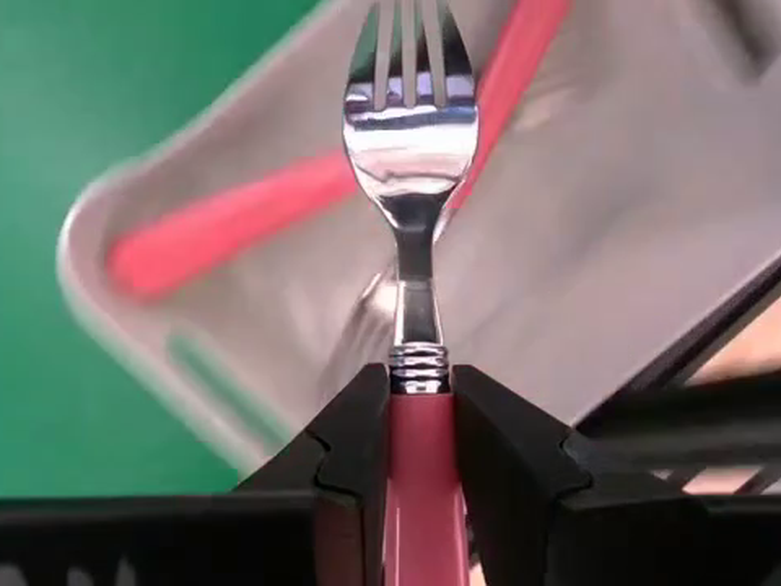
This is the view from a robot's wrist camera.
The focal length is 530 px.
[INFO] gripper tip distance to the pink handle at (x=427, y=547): 3.3 centimeters
